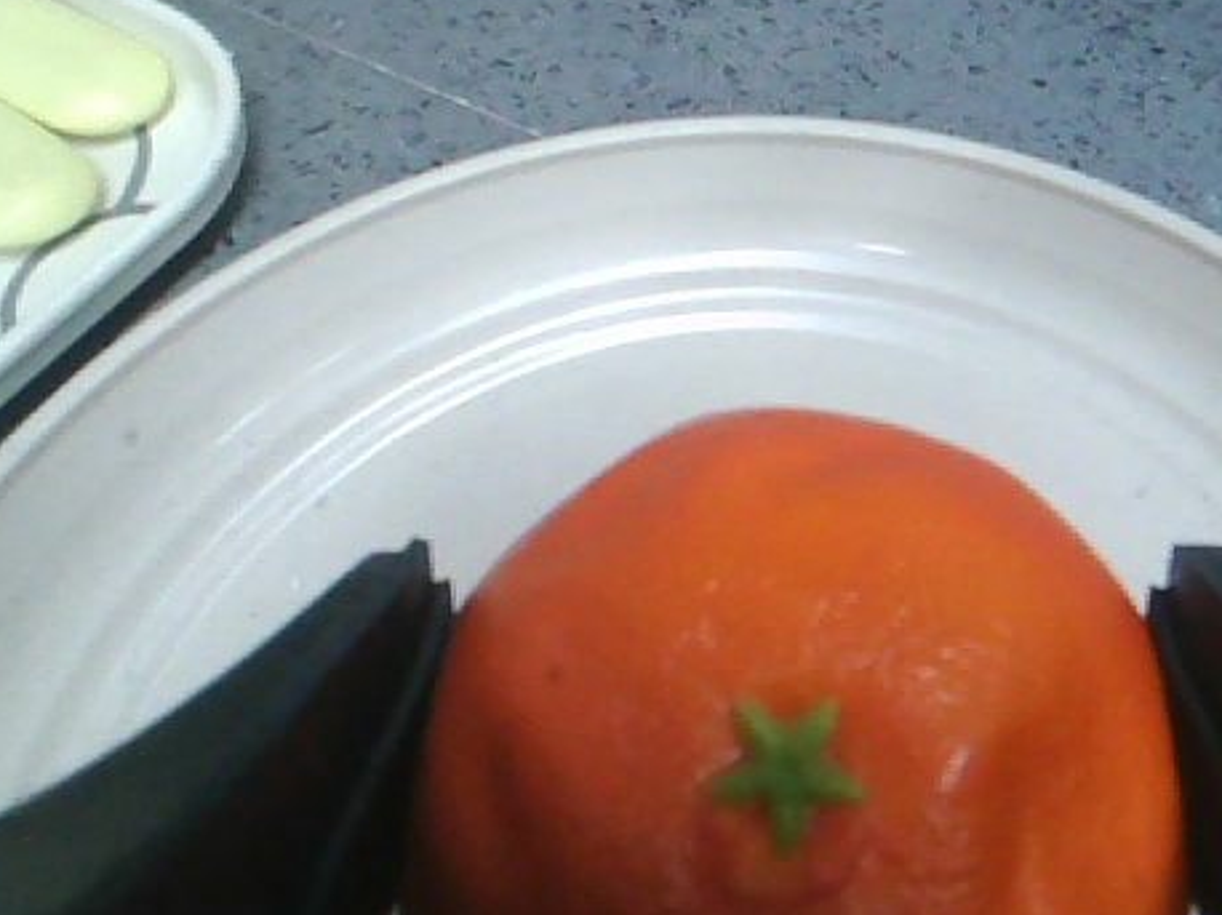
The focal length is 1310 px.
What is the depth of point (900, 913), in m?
0.080
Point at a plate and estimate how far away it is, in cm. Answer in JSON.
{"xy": [457, 345], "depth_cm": 18.1}
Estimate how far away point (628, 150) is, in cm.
18.2
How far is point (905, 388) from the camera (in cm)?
18.6
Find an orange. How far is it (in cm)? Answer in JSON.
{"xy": [801, 740], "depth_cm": 8.3}
